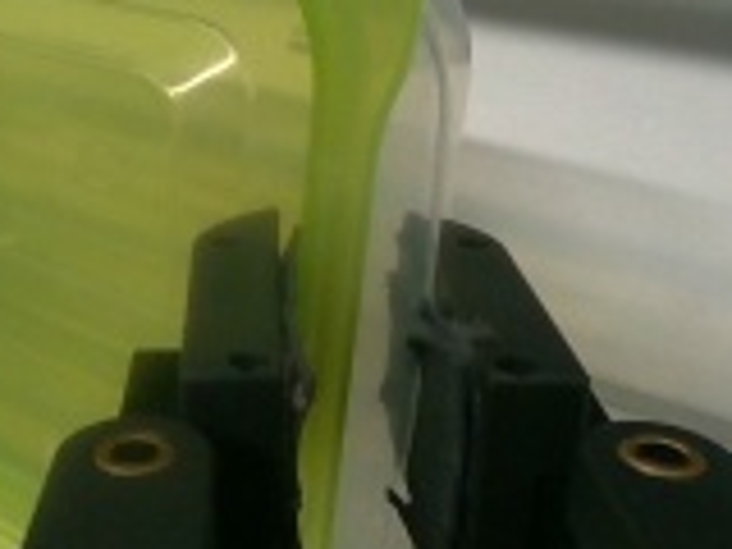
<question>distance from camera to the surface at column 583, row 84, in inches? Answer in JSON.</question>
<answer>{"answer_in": 8.5}</answer>
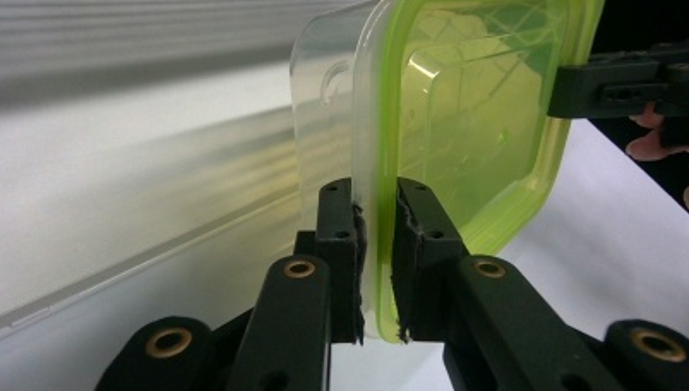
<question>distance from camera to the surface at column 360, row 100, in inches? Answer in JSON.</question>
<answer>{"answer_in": 3.6}</answer>
